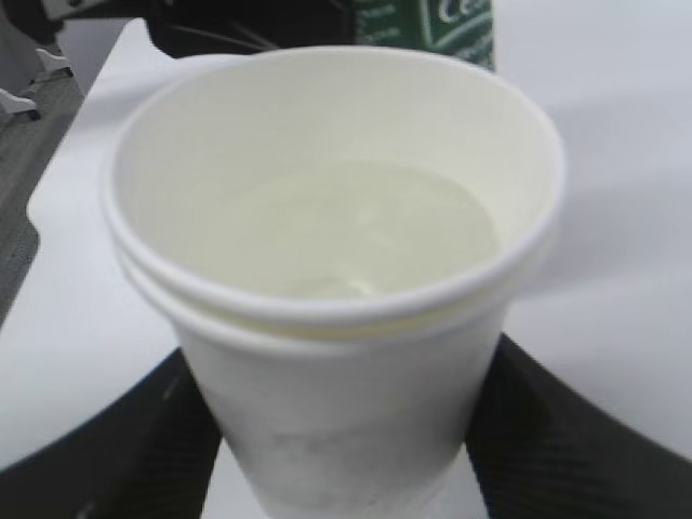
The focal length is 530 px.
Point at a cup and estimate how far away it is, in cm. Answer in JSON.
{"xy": [340, 399], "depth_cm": 7.4}
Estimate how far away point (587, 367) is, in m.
0.210
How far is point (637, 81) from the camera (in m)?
0.394
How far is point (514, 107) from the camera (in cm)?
9.0
